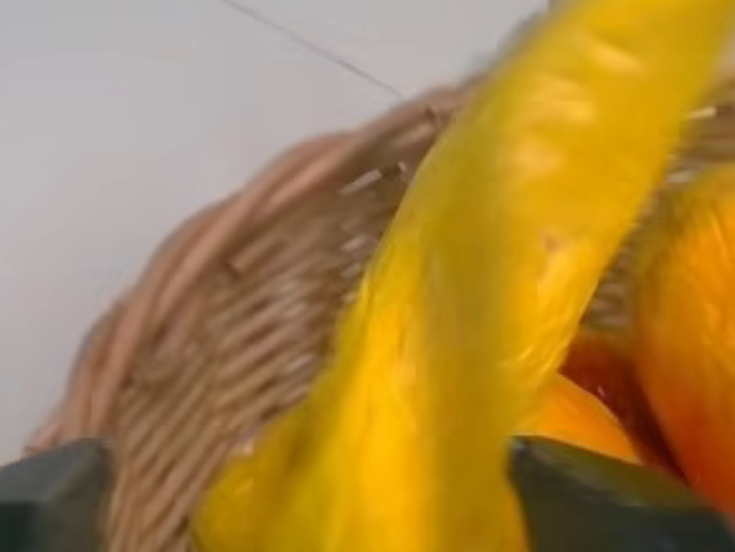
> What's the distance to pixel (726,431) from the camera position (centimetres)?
Looks like 16 centimetres.
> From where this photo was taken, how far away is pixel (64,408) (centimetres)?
Approximately 16 centimetres.
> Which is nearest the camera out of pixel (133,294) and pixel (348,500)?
pixel (348,500)
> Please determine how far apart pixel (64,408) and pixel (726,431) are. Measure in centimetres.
About 10 centimetres, straight-line.
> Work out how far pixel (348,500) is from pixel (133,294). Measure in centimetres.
Around 8 centimetres, point to point.
